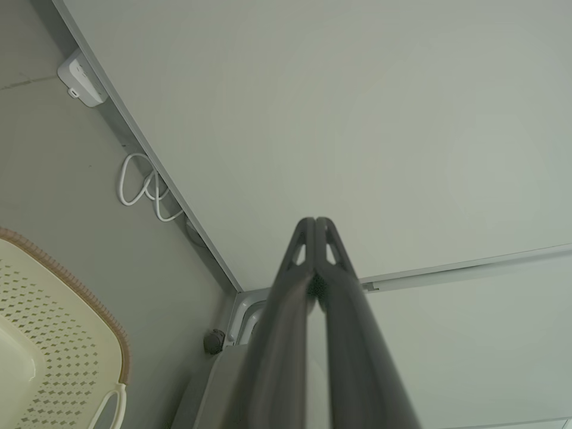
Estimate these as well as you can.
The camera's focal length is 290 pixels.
Q: What's the 3D distance the spot at pixel 33,42 to the spot at pixel 145,127, in mm?
A: 244
Q: Is the spot at pixel 145,127 less than 300 millimetres from the camera? Yes or no?
A: no
Q: Who is nearer to the camera, the spot at pixel 433,323 or the spot at pixel 511,184?
A: spot at pixel 511,184
Q: Estimate the camera's range to the spot at pixel 323,152. In mm, please.
A: 664
Q: Which one is farther, camera-wise: the spot at pixel 33,42 or the spot at pixel 171,414?
A: spot at pixel 171,414
Q: dist the spot at pixel 323,152 to the spot at pixel 511,184, in mm?
A: 461
